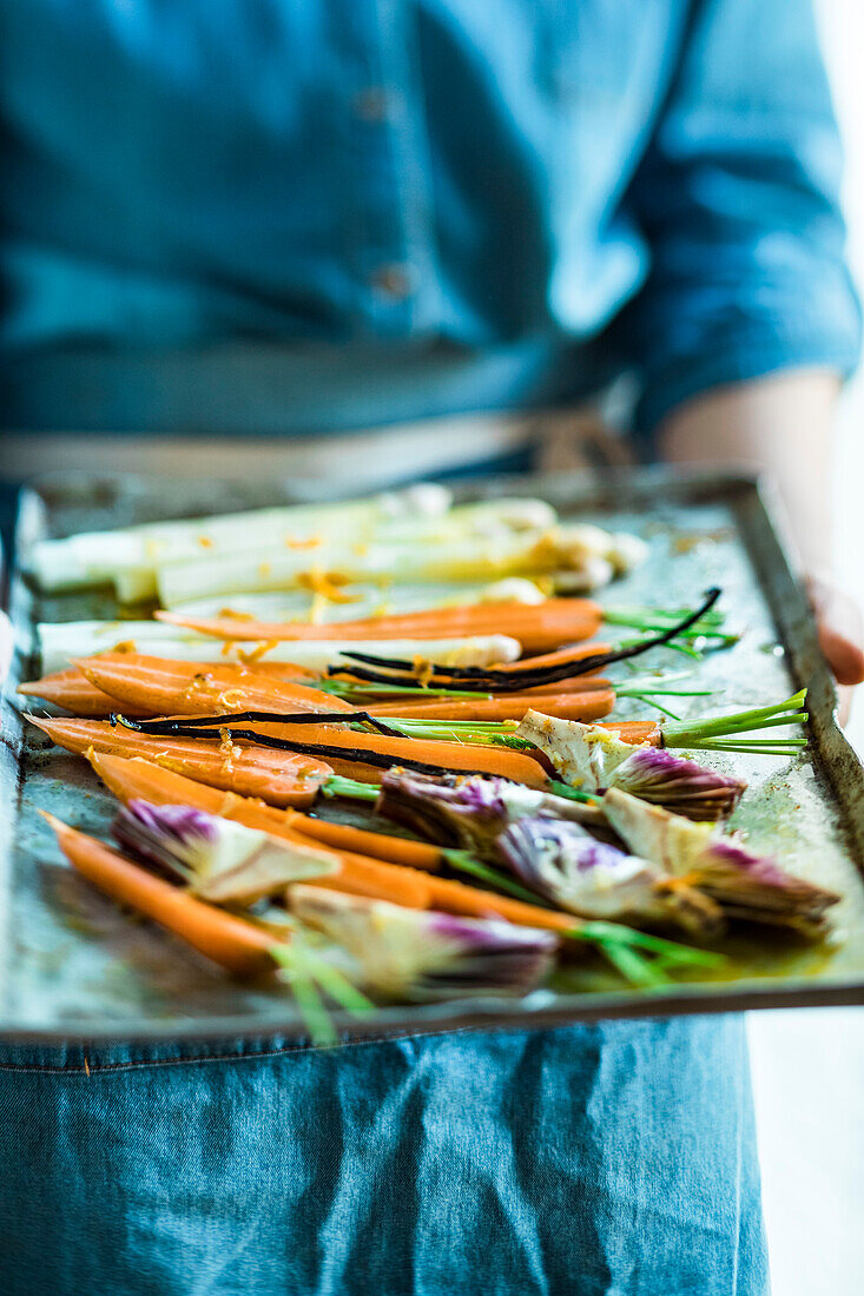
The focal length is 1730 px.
### What is the longest dimension of the halved carrot located at (351,871)? I need it in centimeters.
17.0

